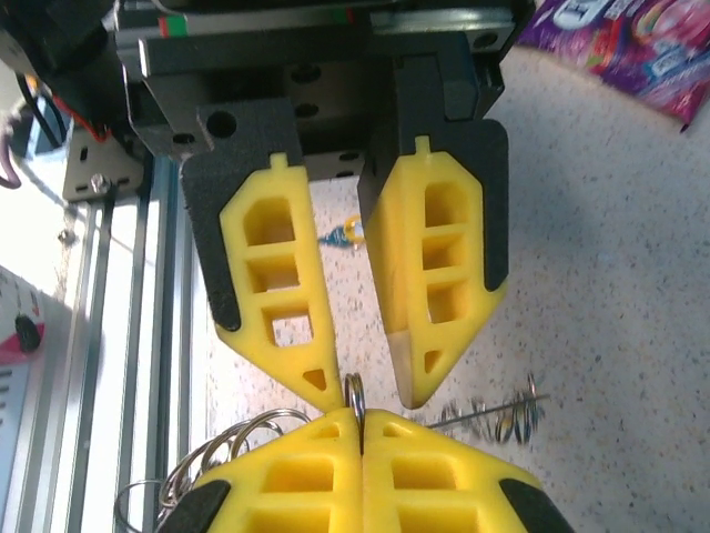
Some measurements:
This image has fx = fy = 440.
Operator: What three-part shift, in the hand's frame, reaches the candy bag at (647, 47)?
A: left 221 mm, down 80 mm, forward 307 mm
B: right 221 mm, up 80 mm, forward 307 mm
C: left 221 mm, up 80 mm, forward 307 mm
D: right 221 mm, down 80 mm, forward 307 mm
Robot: B
